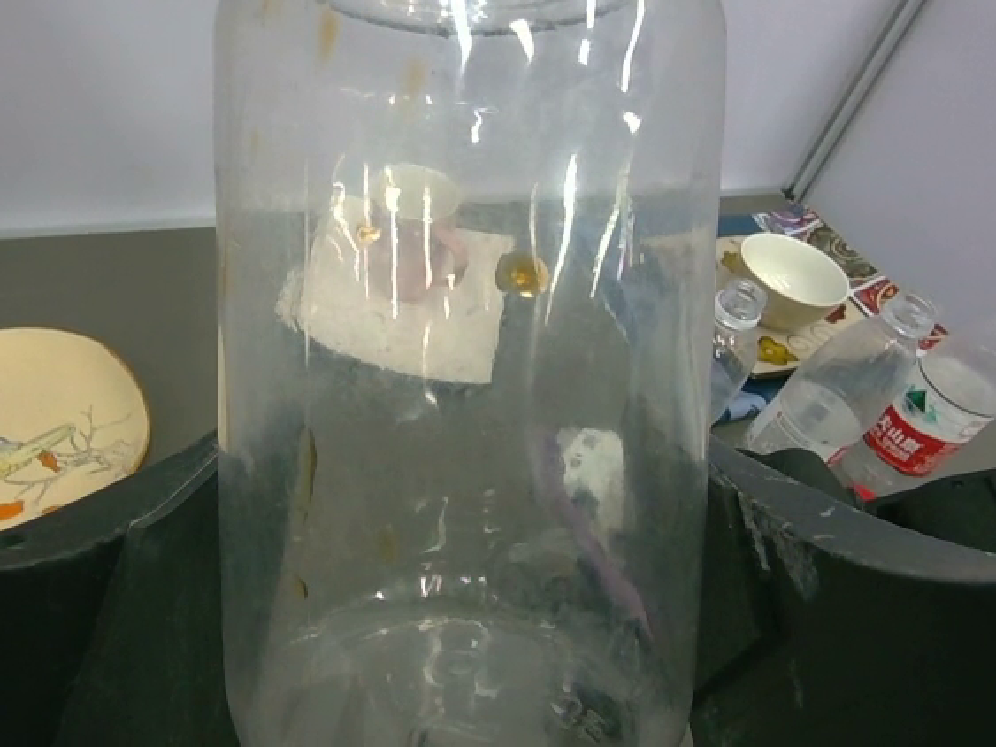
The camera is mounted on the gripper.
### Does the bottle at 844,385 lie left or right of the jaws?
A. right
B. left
A

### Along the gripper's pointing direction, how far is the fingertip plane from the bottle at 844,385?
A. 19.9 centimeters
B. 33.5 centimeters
A

